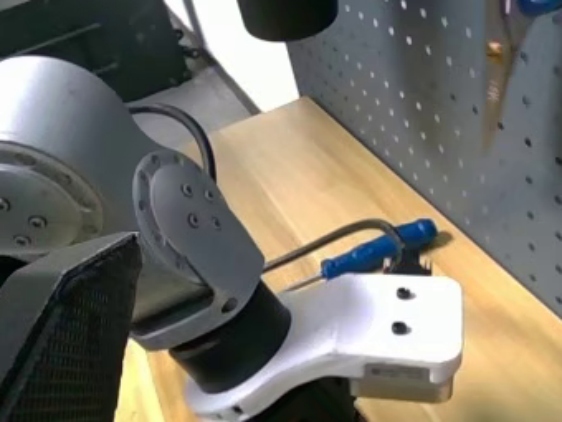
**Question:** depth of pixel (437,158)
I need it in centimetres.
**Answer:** 46.1 centimeters

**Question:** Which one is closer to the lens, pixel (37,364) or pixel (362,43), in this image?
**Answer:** pixel (37,364)

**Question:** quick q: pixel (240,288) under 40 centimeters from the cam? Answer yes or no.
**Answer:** yes

